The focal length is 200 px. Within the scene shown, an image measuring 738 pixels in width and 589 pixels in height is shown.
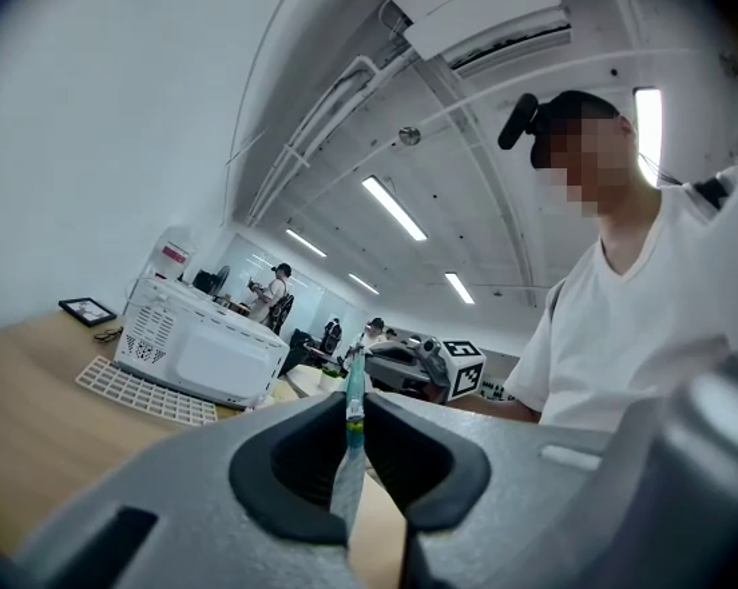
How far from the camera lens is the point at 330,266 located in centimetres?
574.0

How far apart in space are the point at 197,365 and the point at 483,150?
282.3cm

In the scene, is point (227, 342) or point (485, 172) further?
point (485, 172)

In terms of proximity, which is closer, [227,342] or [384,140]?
[227,342]

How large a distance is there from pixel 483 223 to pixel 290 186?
392.4 cm

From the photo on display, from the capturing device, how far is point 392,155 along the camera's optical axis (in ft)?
8.234

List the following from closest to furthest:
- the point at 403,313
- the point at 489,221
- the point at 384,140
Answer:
the point at 384,140 → the point at 489,221 → the point at 403,313

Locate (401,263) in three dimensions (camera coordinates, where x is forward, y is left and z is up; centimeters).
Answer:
(538.5, -88.7, 83.0)

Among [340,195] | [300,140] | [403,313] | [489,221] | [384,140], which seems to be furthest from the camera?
[403,313]

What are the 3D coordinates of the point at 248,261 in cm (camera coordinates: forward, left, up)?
(452.3, 302.8, 84.6)

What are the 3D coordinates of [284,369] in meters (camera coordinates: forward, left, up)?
(1.192, 0.543, -0.488)

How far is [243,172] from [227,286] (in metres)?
3.058

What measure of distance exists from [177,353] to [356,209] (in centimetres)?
412.3

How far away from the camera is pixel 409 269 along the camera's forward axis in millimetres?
5506

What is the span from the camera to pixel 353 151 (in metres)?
2.659

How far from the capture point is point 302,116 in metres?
2.119

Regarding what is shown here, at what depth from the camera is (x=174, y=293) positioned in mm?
384

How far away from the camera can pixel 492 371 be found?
3.890 m

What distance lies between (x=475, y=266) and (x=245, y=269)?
211.83 inches

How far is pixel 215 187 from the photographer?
1660 millimetres

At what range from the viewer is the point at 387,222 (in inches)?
159.04

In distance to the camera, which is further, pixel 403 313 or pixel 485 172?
pixel 403 313

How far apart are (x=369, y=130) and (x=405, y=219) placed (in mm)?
1310
